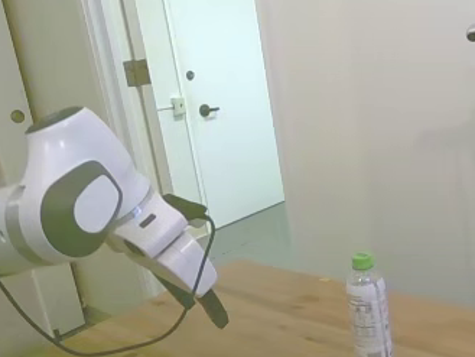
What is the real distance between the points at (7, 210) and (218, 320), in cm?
31.2
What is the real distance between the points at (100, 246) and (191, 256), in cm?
11.1
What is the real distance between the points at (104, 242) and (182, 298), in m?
0.25
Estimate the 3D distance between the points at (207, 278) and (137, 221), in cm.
10.9
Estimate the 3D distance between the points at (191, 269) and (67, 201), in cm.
16.9
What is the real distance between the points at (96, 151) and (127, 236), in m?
0.11
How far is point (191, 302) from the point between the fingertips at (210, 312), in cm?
4.2
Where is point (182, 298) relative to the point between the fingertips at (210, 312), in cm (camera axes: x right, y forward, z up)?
-4.3, 1.1, 1.9
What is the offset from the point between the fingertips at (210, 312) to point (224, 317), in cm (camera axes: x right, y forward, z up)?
2.8, -4.2, 0.2
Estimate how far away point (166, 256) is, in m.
0.68
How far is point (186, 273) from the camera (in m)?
0.69
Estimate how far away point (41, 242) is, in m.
0.58
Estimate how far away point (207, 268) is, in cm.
70.6
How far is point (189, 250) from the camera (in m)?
0.69
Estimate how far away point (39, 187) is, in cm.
59.7
